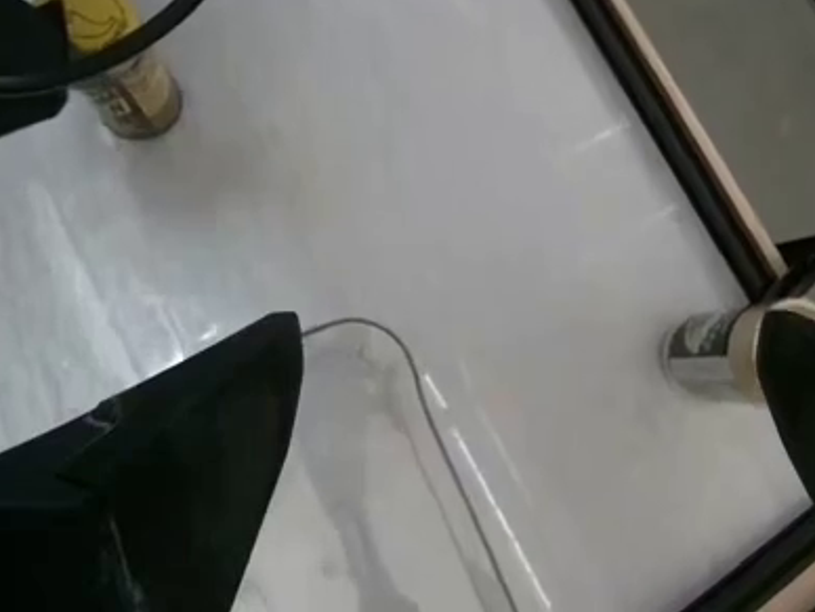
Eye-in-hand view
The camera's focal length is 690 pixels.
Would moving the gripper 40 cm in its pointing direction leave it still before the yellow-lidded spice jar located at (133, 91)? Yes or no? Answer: No.
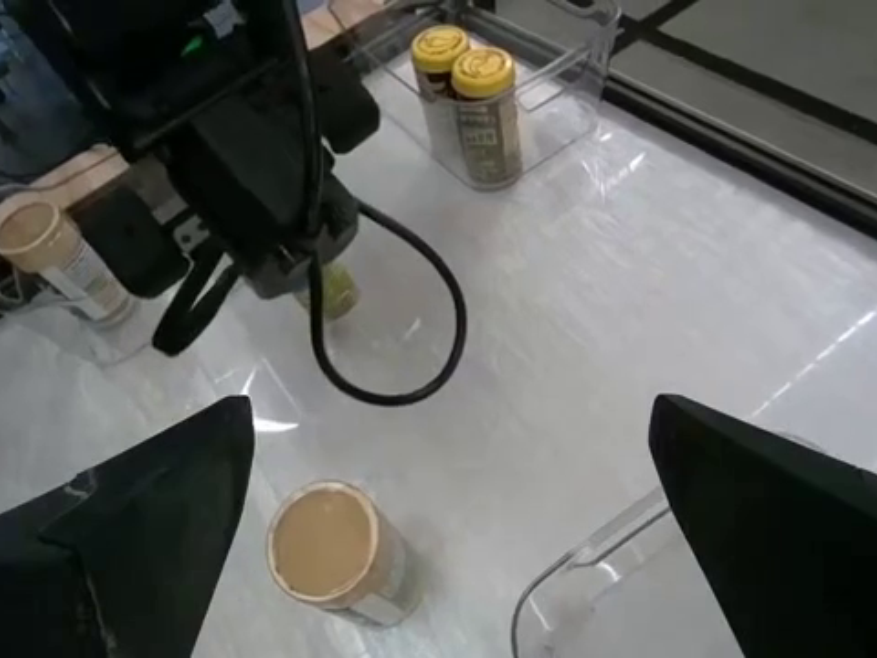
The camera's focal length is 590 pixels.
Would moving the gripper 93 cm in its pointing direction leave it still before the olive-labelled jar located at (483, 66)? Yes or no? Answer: No.
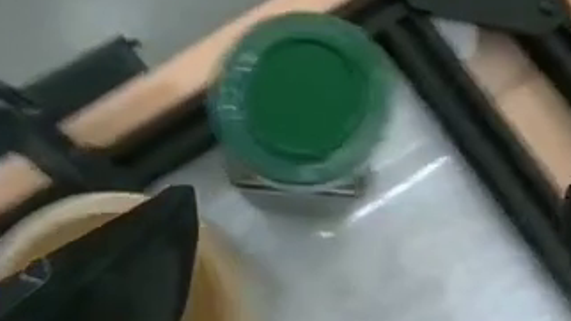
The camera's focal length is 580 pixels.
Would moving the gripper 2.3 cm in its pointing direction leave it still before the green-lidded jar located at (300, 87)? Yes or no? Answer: Yes.
